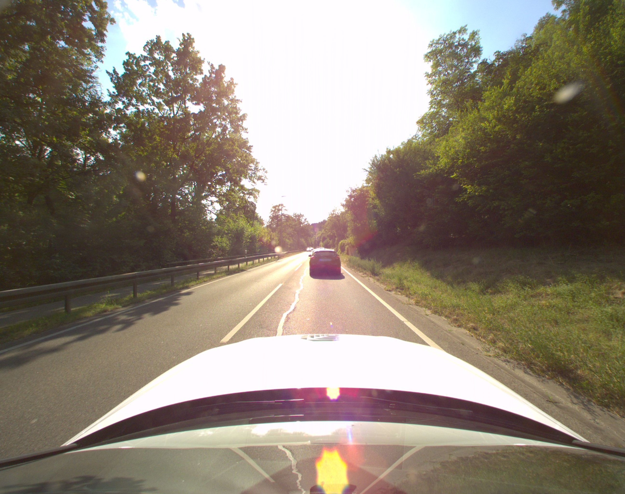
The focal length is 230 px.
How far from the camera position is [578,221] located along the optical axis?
6.60 meters

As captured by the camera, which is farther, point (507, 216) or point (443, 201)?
point (443, 201)

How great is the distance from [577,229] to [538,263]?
1.65 meters

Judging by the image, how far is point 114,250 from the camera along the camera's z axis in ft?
38.8

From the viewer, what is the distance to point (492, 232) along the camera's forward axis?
28.7 feet

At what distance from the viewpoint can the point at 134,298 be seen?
7360 millimetres

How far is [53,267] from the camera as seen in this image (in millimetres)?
8375

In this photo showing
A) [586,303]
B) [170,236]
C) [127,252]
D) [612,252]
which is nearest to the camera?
[586,303]

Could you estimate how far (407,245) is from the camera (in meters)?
17.8

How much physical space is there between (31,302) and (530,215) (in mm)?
12637

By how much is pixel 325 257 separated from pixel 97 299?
9.05 meters

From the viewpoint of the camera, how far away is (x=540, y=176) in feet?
21.7

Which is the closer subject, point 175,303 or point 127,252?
point 175,303

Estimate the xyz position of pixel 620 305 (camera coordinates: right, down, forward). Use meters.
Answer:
(4.70, 0.92, 3.63)

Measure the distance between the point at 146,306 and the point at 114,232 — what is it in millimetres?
7131

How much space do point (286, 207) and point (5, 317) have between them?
62643mm

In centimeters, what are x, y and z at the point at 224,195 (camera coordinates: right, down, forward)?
(-776, -418, 1970)

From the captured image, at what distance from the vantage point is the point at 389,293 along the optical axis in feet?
25.5

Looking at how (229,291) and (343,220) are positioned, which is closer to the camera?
(229,291)

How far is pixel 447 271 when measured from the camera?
894cm

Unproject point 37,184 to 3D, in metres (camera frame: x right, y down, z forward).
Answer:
(-17.90, -3.86, 14.95)

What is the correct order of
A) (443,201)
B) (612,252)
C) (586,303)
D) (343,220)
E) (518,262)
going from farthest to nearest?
(343,220) > (443,201) > (518,262) > (612,252) > (586,303)

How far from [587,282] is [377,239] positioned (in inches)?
723
